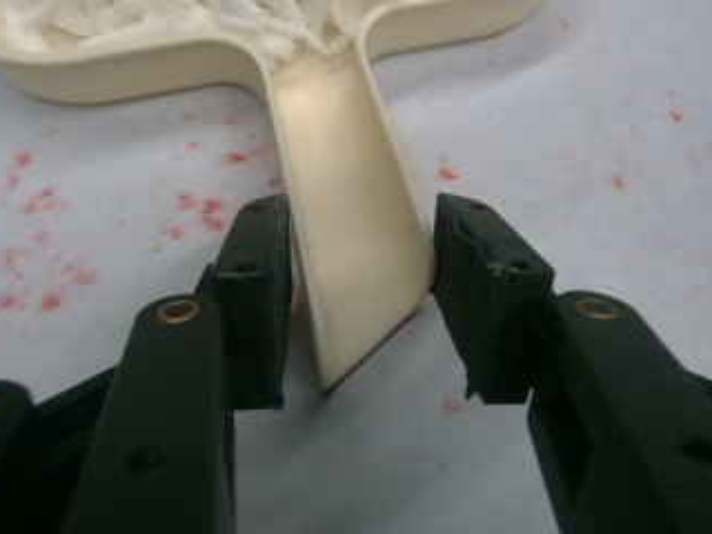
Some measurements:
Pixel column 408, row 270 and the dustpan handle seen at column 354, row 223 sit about 1.5 centimeters from each other.
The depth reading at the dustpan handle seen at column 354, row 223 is 10.1 centimeters.
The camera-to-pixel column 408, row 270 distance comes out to 9.5 centimeters.
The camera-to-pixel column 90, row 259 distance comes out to 11.4 centimeters.
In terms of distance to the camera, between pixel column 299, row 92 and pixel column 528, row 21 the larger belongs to pixel column 528, row 21.
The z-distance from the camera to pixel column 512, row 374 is 7.0 centimeters.
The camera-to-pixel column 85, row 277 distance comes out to 11.3 centimeters.
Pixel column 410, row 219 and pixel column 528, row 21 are 9.1 centimeters apart.
